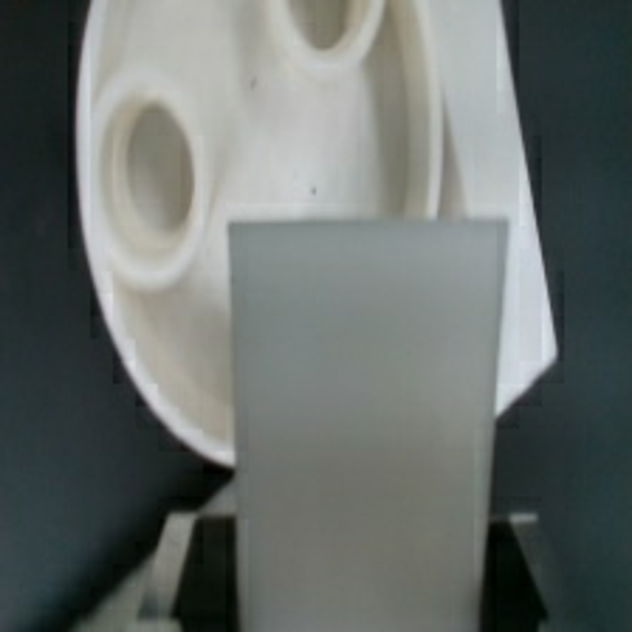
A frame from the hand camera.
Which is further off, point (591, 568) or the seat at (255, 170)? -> point (591, 568)
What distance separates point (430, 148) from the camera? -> 5.4 in
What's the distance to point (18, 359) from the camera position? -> 5.9 in
